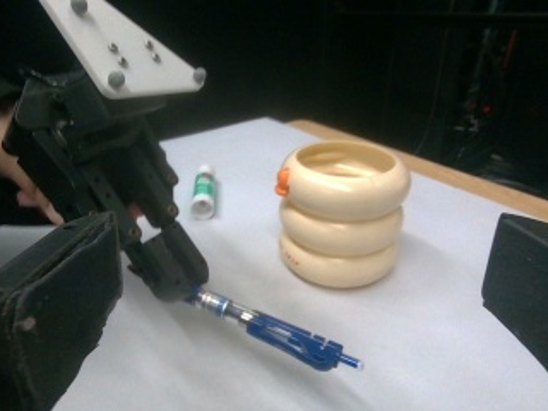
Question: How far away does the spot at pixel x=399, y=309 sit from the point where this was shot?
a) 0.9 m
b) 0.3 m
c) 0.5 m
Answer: b

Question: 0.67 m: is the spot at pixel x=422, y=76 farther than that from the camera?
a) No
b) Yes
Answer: b

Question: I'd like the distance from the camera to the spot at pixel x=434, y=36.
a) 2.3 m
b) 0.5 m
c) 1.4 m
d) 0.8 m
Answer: c

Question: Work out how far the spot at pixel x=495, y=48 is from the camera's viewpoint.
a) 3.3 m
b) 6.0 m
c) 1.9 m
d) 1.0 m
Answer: c

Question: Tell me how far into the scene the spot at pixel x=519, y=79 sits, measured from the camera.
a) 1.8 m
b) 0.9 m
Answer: a

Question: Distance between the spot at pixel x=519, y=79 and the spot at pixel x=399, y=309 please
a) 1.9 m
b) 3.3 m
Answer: a

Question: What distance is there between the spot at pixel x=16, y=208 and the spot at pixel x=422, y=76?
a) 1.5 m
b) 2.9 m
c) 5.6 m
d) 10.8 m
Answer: a

